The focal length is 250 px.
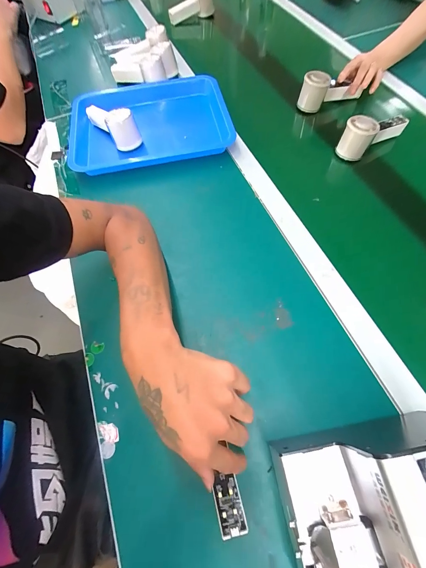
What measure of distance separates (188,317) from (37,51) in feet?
3.38

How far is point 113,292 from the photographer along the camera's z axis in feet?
1.28

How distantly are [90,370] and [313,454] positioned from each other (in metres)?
0.28

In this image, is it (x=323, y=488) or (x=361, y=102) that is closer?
(x=323, y=488)

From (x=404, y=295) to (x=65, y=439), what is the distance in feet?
2.06

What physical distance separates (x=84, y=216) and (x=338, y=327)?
0.37 meters

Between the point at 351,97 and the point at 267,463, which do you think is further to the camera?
the point at 351,97

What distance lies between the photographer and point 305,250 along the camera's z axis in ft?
1.31

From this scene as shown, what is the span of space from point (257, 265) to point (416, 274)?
299mm

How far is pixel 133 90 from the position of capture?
623mm

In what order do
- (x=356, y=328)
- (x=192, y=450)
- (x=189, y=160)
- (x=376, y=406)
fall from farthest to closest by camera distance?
(x=189, y=160)
(x=356, y=328)
(x=376, y=406)
(x=192, y=450)

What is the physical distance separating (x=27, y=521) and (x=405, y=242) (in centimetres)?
67.2

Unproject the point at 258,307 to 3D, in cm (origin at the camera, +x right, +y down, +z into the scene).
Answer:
(6.6, 3.4, 36.1)

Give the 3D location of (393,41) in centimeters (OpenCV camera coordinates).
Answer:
(45.5, -61.0, 62.0)

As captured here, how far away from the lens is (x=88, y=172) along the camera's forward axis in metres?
0.50

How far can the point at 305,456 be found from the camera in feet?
0.71

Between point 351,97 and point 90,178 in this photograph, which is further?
point 351,97

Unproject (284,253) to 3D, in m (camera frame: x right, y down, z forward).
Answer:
(0.116, -0.049, 0.399)

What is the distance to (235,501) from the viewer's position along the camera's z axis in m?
0.24

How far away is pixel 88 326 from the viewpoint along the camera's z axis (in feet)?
1.19

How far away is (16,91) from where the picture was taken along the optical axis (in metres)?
0.58

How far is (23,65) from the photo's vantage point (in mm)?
767

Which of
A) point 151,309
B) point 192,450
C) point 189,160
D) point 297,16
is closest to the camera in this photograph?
point 192,450
